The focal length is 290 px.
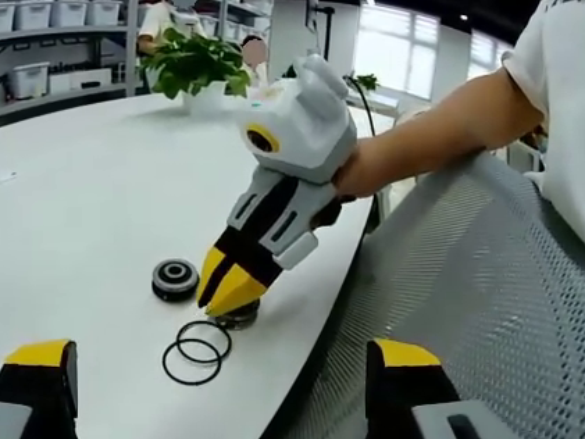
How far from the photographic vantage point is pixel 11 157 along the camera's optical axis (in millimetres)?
441

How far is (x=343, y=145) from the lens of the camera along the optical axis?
211 millimetres

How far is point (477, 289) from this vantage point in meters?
0.170

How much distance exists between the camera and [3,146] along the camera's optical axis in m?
0.490

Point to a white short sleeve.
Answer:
(581,67)

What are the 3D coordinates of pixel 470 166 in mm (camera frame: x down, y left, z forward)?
(-54, -195, 272)

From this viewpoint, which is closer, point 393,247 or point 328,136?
point 328,136

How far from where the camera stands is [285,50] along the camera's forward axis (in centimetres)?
513.7

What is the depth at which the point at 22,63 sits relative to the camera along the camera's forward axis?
144.9cm

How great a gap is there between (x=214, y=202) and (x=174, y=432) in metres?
0.323

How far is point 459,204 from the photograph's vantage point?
0.258 metres

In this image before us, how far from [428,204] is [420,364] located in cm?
26.0

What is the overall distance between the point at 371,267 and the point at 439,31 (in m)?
6.054

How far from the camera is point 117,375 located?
16.4 centimetres

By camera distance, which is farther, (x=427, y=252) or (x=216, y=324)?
(x=427, y=252)

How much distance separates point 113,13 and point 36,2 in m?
0.730

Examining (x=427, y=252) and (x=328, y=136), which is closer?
(x=328, y=136)

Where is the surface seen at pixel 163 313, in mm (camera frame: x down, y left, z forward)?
(83, 109, 229)
